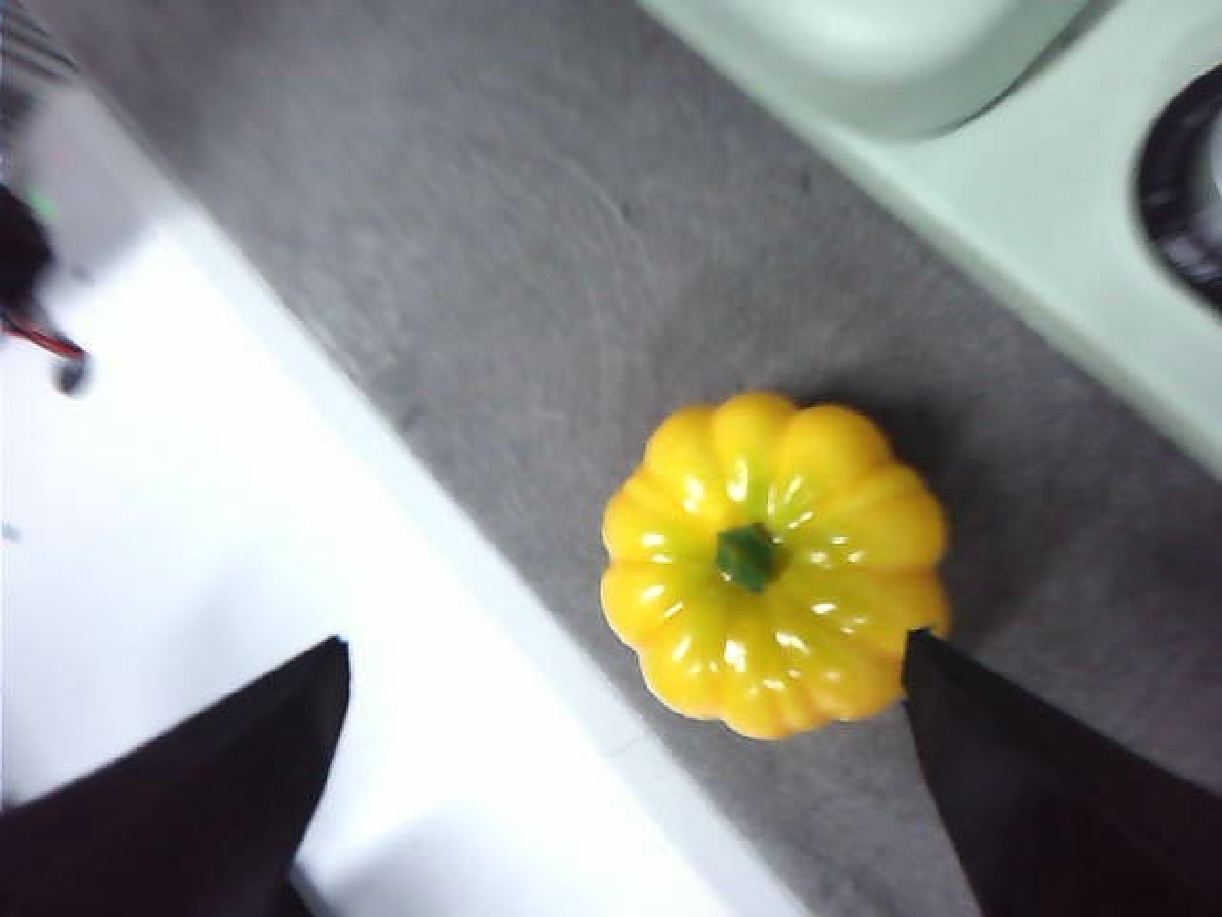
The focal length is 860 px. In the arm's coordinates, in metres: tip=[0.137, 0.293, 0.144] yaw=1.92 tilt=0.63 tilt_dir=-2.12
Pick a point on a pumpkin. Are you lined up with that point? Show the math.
Pumpkin: at (774, 562)
Spot straight below the gripper: (755, 626)
Gap right in the picture ≈ 0.004 m
Gap up in the picture ≈ 0.013 m
Picture right, in the arm's axes = (cos(yaw), sin(yaw)) = (cos(1.92), sin(1.92)) = (-0.342, 0.940)
Picture up, in the arm's axes = (-sin(yaw), cos(yaw)) = (-0.940, -0.342)
Move = gap right * picture right + gap up * picture up = 0.004 * (-0.342, 0.940) + 0.013 * (-0.940, -0.342) = (-0.014, -0.001) m
Goal = tip + move = (0.137, 0.293) + (-0.014, -0.001) = (0.123, 0.292) m
Distance to move = sqrt((-0.014)^2 + (-0.001)^2) = 0.014 m
Lined up (within 0.02 m)? 0.014 < 0.02, so yes
